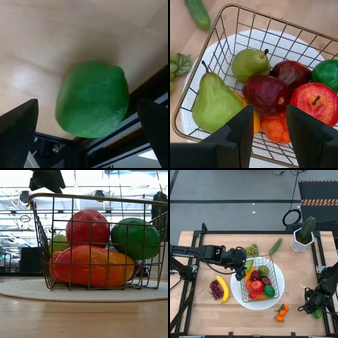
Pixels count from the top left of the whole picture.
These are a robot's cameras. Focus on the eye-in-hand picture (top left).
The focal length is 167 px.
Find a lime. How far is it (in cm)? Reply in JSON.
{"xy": [92, 98], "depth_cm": 10.0}
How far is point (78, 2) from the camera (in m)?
0.09
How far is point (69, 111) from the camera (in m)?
0.10
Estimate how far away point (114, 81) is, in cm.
10.3
